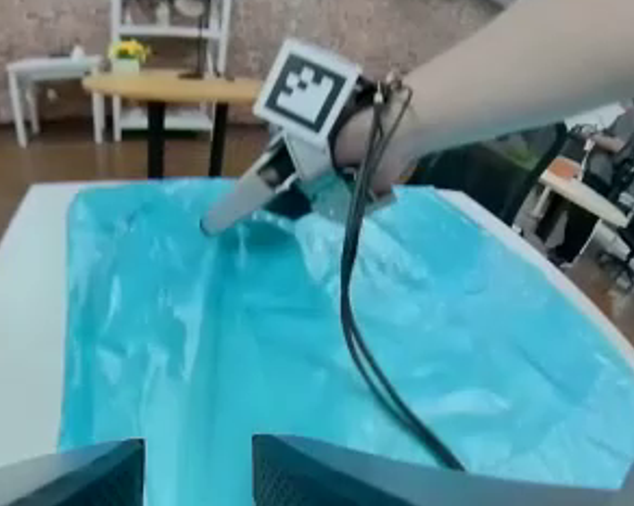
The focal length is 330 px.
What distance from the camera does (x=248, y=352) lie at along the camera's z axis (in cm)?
23.8

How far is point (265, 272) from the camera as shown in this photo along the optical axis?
0.32 m

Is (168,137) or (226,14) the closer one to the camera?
(226,14)

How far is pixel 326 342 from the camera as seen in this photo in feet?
0.90

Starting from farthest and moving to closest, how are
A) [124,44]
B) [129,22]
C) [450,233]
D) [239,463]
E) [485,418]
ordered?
[129,22]
[124,44]
[450,233]
[485,418]
[239,463]

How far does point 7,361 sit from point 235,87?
1625 mm

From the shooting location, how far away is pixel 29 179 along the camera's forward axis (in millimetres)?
1694

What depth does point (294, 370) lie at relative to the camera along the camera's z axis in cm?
23.9

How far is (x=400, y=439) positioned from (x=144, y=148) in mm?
2972

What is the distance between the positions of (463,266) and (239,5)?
370.7 centimetres

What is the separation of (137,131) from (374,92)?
3.39 metres

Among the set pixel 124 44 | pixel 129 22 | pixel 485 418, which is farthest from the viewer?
pixel 129 22

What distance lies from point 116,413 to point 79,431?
2.5 centimetres

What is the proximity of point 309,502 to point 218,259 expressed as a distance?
0.26 metres

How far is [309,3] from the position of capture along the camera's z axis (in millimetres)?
3252

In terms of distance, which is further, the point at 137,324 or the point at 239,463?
the point at 137,324

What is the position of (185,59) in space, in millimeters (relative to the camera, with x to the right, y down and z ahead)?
(-1242, -2095, 3026)

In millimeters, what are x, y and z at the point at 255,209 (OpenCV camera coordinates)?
(-54, -40, 295)

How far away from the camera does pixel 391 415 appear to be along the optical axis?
0.770 feet

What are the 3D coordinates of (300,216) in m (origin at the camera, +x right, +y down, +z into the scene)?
(-0.017, -0.041, 0.374)

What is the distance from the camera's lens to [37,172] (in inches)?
70.23

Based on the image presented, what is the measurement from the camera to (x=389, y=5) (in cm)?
362.7

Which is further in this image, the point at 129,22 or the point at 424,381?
the point at 129,22
